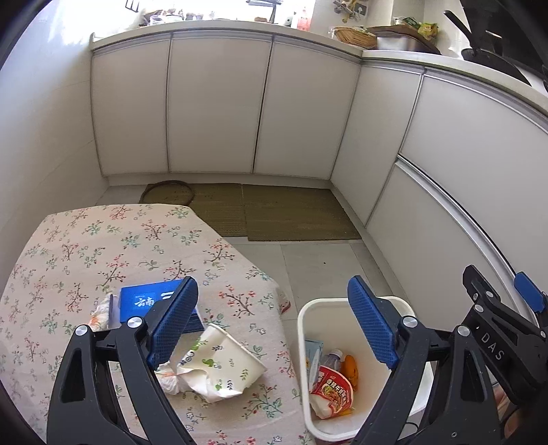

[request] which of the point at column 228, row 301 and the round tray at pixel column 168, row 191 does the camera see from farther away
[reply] The round tray at pixel column 168, row 191.
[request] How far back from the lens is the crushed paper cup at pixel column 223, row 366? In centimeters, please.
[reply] 18.8 centimetres.
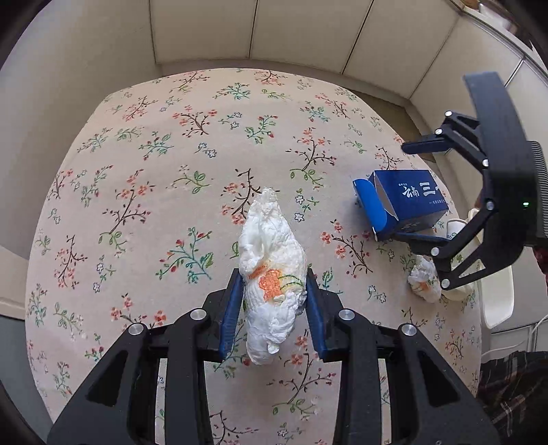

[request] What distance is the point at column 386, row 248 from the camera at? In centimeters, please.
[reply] 19.3 centimetres.
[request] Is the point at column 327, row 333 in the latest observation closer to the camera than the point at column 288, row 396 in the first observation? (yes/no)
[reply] Yes.
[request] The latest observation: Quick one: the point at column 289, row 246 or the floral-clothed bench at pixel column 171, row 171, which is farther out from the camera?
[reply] The floral-clothed bench at pixel column 171, row 171.
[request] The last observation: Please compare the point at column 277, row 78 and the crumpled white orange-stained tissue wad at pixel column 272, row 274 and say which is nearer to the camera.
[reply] The crumpled white orange-stained tissue wad at pixel column 272, row 274.
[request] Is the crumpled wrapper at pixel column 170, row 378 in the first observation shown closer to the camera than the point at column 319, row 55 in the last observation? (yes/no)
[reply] Yes.
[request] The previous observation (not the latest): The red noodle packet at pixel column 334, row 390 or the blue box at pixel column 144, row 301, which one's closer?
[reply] The blue box.
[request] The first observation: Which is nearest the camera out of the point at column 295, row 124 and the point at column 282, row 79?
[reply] The point at column 282, row 79.
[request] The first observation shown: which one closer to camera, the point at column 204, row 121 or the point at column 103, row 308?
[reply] The point at column 103, row 308.
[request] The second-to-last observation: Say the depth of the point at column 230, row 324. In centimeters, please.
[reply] 25.9 centimetres.
